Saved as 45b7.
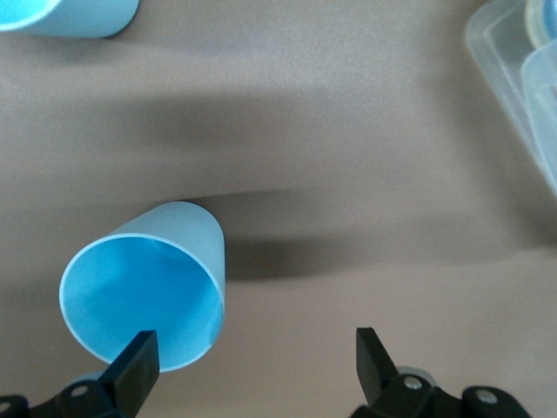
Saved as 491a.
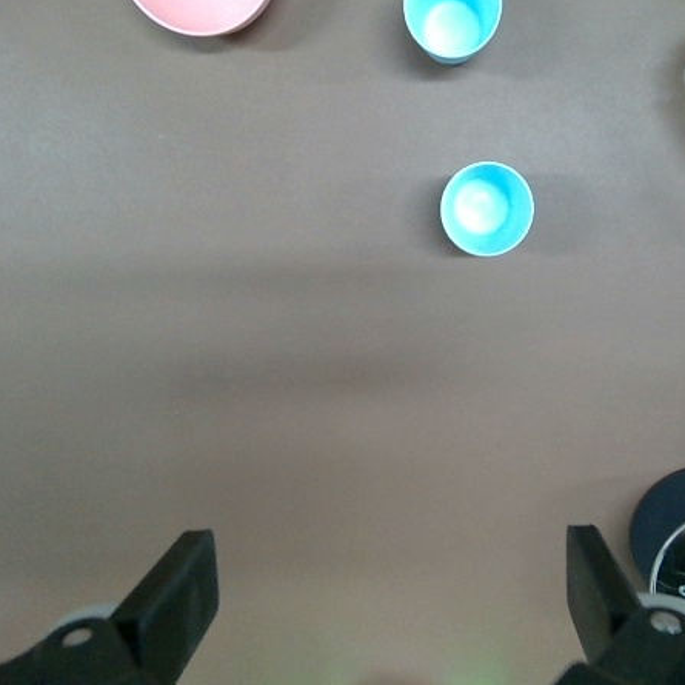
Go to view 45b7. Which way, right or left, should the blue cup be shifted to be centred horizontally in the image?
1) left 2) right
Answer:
2
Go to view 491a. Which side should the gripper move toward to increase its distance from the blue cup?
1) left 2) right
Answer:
1
